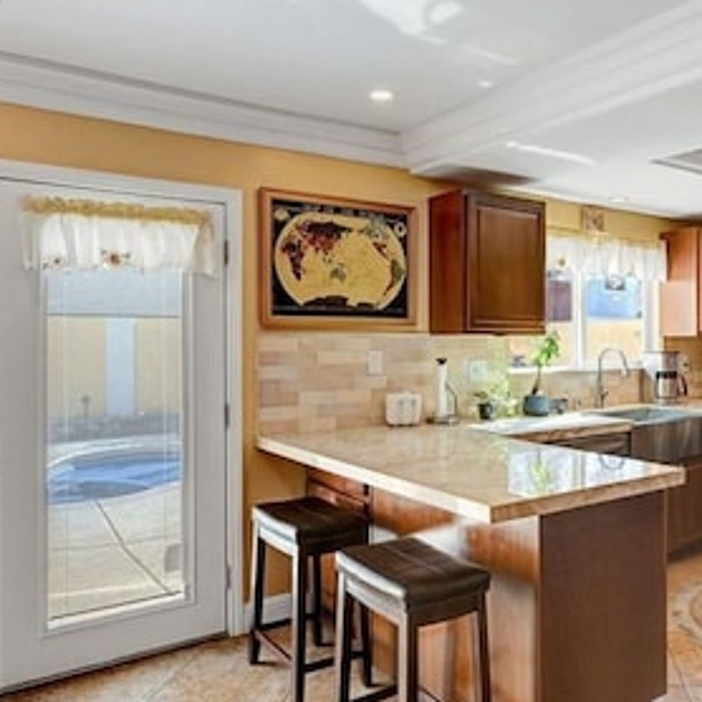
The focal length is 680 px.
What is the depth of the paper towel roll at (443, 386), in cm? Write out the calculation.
Opposite edges: (446, 358), (444, 423)
Physical size ≈ 38.5 cm
Size in the image = √((446 - 444)² + (423 - 358)²) = 65 px
Distance from the camera = focal length · physical size / size in the image = 680 · 38.5 / 65 = 402.8 cm
